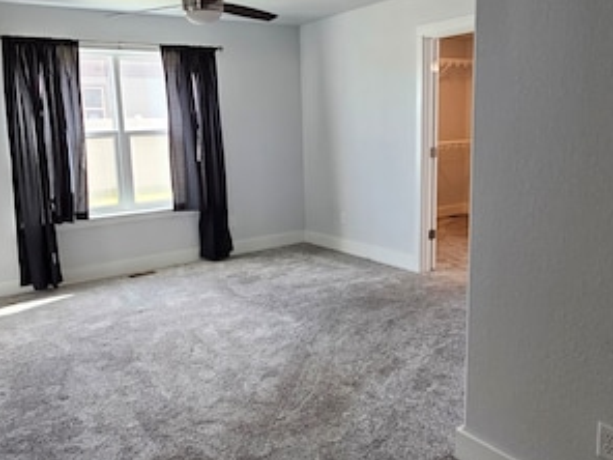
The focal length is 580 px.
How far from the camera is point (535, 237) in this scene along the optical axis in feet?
6.16

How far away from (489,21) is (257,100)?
389 cm

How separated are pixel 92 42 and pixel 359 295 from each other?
2.89 m

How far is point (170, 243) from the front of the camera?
5292mm

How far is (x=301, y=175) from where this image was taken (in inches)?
236

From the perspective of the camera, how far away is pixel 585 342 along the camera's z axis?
1790mm

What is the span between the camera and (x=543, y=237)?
1.85 meters

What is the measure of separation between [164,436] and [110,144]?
10.4 ft

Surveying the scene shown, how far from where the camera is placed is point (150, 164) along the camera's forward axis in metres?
5.21

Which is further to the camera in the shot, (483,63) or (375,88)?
(375,88)

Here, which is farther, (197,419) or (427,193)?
(427,193)

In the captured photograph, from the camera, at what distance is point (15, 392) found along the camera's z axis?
286cm

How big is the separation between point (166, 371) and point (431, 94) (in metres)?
2.98

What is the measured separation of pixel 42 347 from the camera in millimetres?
3421

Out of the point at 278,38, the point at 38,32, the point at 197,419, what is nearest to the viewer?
the point at 197,419

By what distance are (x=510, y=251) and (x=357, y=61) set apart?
3.56 meters

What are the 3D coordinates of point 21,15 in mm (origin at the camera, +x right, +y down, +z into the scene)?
(-2137, -1606, 4246)

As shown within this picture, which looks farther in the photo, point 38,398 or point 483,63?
point 38,398

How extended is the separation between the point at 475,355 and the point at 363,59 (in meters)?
3.52

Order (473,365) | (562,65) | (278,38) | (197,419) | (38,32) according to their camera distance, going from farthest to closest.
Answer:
(278,38) > (38,32) > (197,419) > (473,365) > (562,65)

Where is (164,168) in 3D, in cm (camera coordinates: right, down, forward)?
(-131, -56, 530)

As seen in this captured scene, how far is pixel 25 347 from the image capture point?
3.42 m

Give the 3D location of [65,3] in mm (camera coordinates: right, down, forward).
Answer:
(-1802, -1690, 4235)
